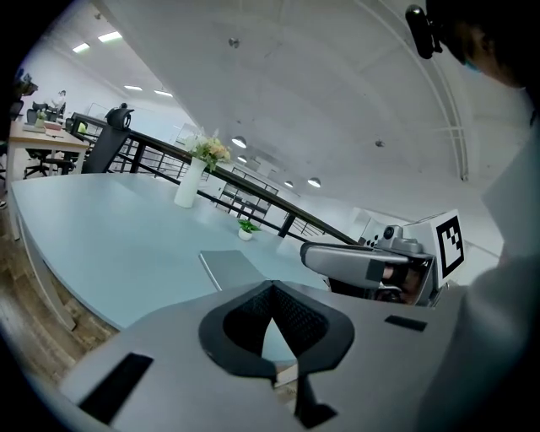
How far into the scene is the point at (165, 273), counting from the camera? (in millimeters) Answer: 200 millimeters
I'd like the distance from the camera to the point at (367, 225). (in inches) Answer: 167 inches
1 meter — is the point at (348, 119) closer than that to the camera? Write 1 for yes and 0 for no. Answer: 0
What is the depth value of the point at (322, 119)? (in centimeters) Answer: 231 centimeters
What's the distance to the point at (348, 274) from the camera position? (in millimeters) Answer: 100 millimeters
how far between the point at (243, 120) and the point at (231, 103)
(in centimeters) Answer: 71 centimeters
